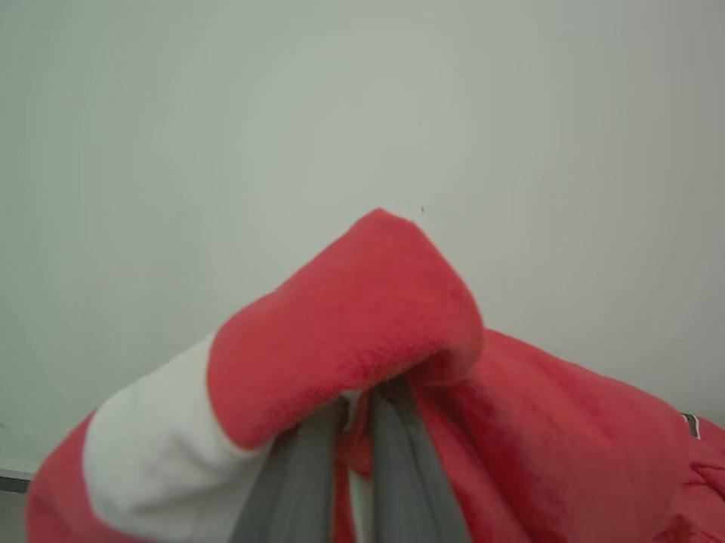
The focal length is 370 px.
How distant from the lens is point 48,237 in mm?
611

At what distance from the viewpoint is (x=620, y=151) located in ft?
1.58

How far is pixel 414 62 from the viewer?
0.49 m

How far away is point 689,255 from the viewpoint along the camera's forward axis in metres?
0.49

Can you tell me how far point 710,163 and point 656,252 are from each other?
125 millimetres

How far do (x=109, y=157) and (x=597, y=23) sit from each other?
2.280 feet

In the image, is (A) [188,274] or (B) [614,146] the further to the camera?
(A) [188,274]

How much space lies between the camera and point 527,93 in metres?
0.48

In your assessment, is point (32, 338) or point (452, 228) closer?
point (452, 228)

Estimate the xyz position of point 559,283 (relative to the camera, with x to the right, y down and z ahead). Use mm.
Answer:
(282, 17, 533)

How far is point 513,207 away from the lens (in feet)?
1.70

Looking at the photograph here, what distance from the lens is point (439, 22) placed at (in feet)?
1.58

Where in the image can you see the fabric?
[347,323]

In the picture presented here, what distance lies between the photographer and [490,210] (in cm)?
52.3

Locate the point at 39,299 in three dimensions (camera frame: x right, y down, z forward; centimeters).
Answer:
(-58.1, 4.9, 63.8)

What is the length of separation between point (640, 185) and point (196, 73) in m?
0.62

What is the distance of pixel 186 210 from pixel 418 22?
42.0 centimetres
